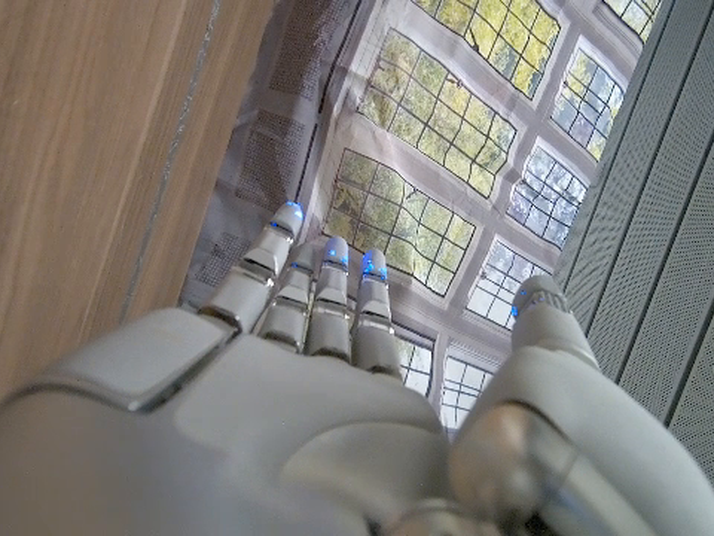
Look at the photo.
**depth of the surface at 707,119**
The depth is 129.2 cm.

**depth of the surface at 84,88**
The depth is 22.9 cm.

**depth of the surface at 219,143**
The depth is 59.1 cm.

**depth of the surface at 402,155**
The depth is 65.8 cm.

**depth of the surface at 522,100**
The depth is 73.4 cm.

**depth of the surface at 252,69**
The depth is 65.2 cm.

